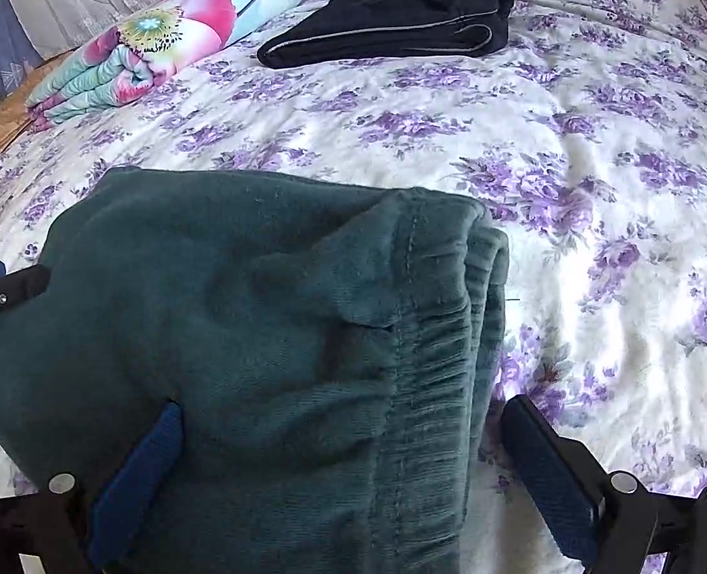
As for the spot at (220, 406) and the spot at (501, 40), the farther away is the spot at (501, 40).
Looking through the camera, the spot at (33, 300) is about 0.150 m away.
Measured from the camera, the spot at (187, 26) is 0.387 m away.
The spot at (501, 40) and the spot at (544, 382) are 0.343 m apart.
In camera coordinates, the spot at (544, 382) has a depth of 0.105 m.
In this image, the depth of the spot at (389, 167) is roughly 0.188 m.
